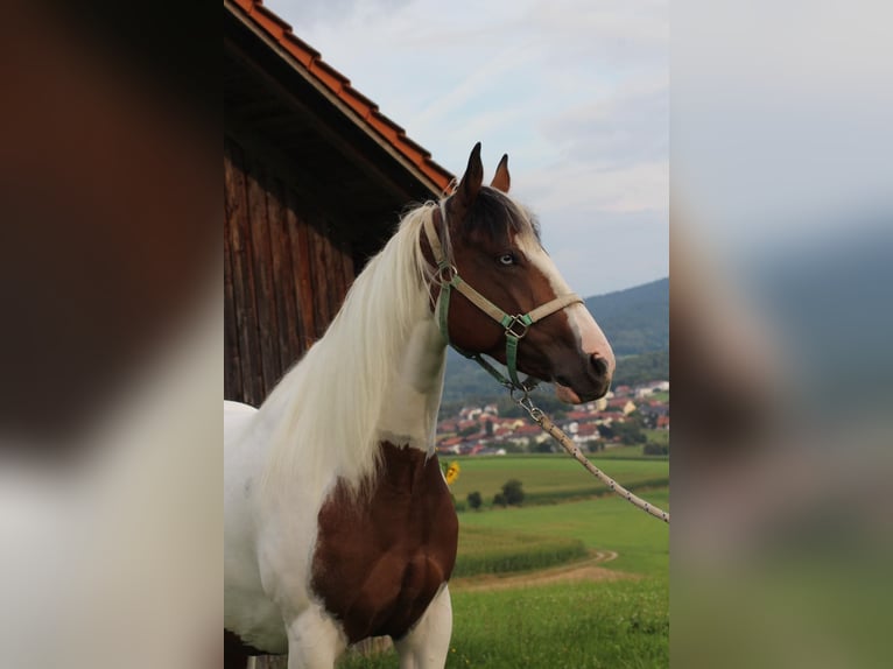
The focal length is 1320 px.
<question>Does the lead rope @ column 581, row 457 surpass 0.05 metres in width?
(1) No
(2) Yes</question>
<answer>1</answer>
